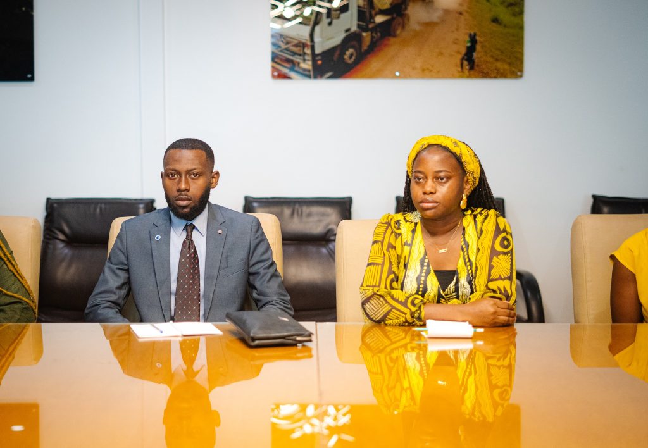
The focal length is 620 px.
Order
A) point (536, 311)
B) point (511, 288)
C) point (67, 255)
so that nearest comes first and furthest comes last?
point (511, 288), point (536, 311), point (67, 255)

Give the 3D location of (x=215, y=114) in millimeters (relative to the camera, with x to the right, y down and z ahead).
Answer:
(-675, -679, 3877)

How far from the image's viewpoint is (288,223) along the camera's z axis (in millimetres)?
3412

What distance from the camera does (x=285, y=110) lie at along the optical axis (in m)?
3.89

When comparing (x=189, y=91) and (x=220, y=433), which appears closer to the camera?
(x=220, y=433)

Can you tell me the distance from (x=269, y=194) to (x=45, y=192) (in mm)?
1402

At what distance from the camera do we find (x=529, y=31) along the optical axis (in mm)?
3855

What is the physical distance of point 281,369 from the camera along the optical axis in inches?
53.9

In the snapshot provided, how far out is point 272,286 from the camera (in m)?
2.41

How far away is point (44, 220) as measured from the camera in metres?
3.71

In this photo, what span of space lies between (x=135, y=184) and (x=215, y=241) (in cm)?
165

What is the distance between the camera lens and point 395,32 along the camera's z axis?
3.81 m

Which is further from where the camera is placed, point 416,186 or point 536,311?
point 536,311

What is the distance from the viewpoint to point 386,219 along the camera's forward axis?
230cm

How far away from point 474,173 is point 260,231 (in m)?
0.86

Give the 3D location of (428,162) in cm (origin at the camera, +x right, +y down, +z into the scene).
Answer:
(38, -22, 225)

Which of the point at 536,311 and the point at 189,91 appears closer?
the point at 536,311

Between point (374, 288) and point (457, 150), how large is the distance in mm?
620

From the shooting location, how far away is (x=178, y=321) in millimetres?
2354

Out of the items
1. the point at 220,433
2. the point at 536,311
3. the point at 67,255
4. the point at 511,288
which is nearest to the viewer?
the point at 220,433

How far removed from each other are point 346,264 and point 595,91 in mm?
2482

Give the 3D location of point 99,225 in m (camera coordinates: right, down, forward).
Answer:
(-1.24, 0.01, 3.42)

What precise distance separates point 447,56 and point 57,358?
3063mm
